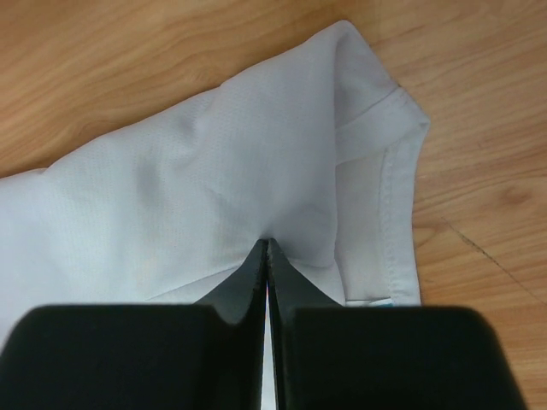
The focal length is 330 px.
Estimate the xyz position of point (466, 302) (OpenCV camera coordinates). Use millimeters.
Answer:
(87, 44, 145)

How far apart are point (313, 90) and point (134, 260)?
0.378 feet

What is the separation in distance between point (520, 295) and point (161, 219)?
0.159m

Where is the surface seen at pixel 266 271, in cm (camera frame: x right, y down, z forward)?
(-0.1, 2.3, 11.2)

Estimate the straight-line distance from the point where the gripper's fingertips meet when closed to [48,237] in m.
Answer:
0.111

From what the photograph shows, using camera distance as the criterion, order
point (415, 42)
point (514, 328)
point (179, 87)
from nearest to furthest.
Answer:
point (415, 42), point (179, 87), point (514, 328)

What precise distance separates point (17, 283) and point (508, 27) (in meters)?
0.256

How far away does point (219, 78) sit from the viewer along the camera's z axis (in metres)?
0.122

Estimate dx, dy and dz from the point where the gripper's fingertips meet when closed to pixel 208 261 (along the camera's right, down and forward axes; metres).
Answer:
(-0.027, 0.006, 0.002)

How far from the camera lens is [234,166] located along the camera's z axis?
0.422 feet

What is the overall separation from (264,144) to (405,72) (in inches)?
2.13

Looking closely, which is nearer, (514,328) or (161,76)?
(161,76)

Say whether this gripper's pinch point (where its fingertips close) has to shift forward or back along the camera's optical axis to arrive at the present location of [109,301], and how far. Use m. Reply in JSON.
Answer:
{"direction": "forward", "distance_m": 0.028}

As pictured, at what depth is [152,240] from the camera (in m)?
0.153

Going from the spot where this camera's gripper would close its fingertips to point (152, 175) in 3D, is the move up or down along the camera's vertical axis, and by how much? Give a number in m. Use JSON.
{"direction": "up", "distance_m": 0.032}

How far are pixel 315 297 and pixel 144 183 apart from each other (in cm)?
9.3

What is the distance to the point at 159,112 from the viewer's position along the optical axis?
0.132 metres

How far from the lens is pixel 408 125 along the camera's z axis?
0.116 m

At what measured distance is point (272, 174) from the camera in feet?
0.421

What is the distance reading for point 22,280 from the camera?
0.610ft

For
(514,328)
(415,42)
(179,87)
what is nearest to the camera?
(415,42)

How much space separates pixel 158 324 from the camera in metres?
0.033

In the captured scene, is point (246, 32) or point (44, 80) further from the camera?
point (44, 80)

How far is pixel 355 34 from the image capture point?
0.106 meters

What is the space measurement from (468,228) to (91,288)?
184 mm

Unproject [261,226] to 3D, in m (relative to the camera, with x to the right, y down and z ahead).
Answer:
(-0.004, 0.010, 0.140)

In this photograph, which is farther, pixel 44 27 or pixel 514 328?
pixel 514 328
